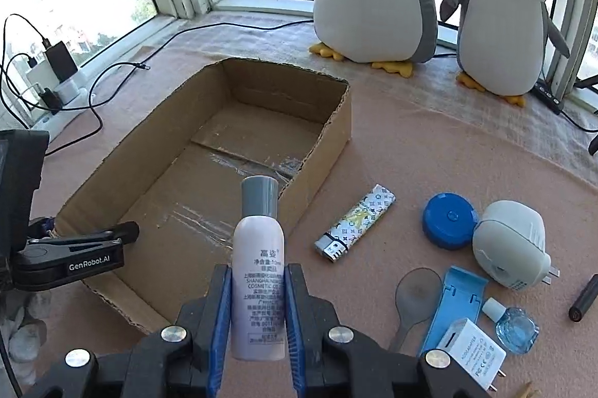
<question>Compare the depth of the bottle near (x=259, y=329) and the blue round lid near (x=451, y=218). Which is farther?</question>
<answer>blue round lid</answer>
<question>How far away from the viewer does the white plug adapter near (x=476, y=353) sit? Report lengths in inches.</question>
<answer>6</answer>
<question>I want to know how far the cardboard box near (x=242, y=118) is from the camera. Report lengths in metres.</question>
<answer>0.35</answer>
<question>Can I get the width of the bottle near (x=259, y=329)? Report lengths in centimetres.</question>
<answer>2</answer>
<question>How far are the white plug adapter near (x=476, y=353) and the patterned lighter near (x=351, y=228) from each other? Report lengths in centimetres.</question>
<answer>14</answer>
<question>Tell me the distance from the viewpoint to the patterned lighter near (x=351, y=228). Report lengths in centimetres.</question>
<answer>24</answer>
